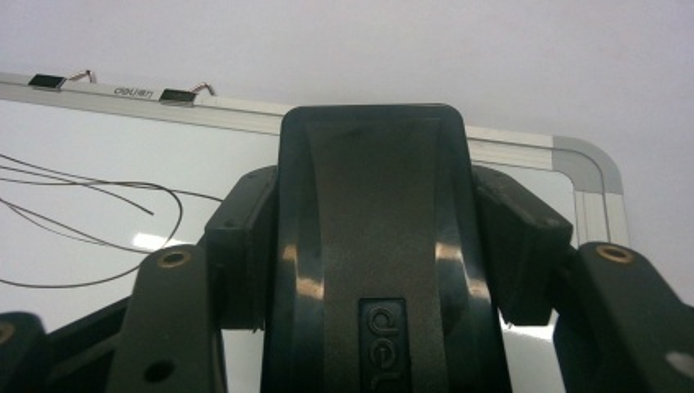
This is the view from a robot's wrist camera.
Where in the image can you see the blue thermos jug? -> Not found.
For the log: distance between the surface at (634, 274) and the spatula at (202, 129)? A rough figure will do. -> Not found.
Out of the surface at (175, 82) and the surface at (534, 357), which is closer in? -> The surface at (534, 357).
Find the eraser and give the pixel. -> (372, 246)
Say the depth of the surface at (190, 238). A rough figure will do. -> 146 millimetres.
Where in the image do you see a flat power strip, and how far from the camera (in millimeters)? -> Not found.
